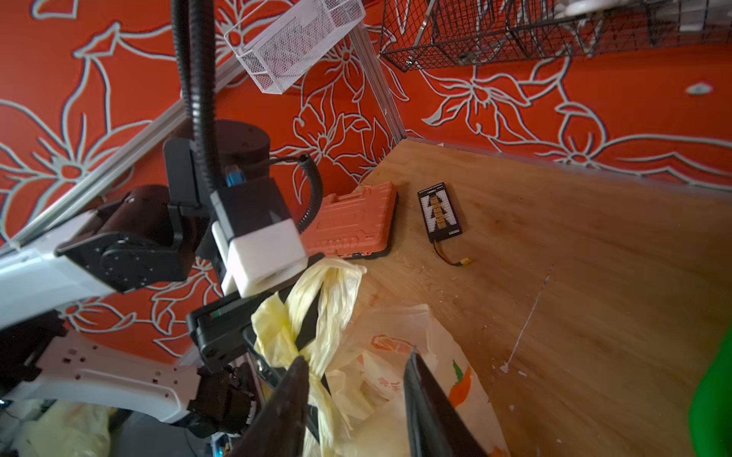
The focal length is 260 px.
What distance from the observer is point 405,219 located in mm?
628

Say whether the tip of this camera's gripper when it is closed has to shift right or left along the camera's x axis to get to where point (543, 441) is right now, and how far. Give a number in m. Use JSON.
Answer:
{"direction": "right", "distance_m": 0.218}

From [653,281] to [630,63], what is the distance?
0.283m

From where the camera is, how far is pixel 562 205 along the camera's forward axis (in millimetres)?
460

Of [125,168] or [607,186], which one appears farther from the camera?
[125,168]

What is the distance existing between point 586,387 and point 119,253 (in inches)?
20.17

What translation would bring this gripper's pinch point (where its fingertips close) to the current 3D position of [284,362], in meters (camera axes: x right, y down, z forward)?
(-0.045, 0.029, 0.061)

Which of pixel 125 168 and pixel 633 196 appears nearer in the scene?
pixel 633 196

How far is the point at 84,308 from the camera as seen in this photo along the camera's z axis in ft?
1.890

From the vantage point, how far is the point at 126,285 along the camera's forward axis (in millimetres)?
232

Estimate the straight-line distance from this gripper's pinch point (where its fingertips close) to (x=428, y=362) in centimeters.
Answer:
12.8

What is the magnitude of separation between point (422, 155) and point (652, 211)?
0.477 m

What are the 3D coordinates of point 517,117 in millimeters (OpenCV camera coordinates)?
(336, -207, 539)

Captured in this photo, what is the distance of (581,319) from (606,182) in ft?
0.811

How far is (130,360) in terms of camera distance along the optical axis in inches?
14.06

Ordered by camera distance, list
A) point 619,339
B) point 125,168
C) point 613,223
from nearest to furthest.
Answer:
point 619,339 < point 613,223 < point 125,168

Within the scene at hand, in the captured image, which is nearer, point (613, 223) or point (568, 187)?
point (613, 223)

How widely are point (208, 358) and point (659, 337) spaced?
1.586 feet

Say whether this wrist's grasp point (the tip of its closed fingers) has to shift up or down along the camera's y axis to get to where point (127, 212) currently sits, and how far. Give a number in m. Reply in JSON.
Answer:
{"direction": "up", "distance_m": 0.058}

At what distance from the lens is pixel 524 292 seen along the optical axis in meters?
0.407

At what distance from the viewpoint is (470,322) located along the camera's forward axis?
41.8 cm

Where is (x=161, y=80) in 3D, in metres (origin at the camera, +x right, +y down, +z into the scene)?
(-0.401, -0.270, 0.521)

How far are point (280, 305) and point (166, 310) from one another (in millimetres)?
701

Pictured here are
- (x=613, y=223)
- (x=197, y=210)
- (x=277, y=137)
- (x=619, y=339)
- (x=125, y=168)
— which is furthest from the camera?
(x=277, y=137)

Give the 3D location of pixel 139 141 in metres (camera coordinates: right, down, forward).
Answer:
(-0.444, -0.153, 0.520)

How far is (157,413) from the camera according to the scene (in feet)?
1.243

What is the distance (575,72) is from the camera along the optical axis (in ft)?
1.356
